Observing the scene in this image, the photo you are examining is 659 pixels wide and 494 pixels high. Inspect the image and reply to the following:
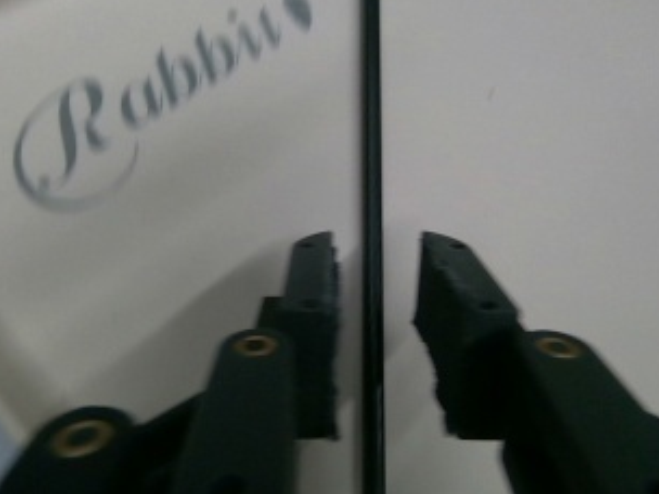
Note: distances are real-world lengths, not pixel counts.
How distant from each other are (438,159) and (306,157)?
0.041 m

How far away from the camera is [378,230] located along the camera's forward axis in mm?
132

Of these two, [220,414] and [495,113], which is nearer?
[220,414]

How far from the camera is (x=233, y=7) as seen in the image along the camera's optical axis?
0.150 metres

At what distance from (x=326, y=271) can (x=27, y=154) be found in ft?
0.299

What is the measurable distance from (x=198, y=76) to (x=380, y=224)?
70 mm

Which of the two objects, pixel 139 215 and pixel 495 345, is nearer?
pixel 495 345

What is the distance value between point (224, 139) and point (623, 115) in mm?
140

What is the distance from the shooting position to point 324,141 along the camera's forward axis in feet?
0.458

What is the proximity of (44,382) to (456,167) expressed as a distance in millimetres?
122

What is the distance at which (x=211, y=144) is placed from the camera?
0.133 metres

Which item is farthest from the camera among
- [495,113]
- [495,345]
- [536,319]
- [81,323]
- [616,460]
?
[495,113]

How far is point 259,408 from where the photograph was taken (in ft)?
0.193

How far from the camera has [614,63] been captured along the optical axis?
174mm

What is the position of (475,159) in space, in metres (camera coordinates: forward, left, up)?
(0.147, -0.046, 0.028)

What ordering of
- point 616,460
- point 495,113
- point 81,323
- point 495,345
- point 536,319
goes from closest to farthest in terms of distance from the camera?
point 616,460 → point 495,345 → point 81,323 → point 536,319 → point 495,113

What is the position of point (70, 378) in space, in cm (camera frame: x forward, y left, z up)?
(10.6, 5.8, -3.0)

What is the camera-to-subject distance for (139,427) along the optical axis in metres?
0.063

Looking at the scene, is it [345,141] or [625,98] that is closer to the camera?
[345,141]

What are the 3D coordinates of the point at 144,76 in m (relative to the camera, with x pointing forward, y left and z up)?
(0.136, 0.054, 0.049)

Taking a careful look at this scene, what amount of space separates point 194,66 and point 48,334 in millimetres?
84

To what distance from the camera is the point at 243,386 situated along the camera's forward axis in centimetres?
6.3

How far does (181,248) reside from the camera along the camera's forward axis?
0.121 m
